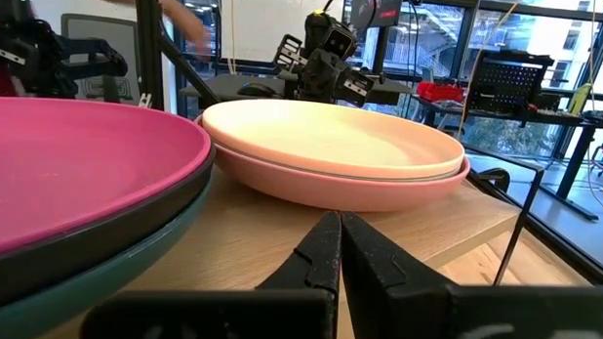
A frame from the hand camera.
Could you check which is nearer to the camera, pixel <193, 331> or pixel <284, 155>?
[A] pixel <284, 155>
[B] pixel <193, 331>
B
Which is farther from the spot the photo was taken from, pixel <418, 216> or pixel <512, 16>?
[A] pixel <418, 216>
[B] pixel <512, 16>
B
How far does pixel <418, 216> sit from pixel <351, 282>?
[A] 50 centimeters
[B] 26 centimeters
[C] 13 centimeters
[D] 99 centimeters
C
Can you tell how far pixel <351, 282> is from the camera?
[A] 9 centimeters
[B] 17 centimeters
A
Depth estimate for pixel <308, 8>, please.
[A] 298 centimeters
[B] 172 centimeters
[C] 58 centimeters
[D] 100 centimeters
A
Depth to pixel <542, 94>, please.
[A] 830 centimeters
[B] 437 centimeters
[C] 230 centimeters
C
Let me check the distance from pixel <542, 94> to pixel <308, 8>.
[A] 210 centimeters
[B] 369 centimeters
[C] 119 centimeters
A
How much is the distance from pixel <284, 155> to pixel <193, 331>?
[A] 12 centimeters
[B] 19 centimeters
A
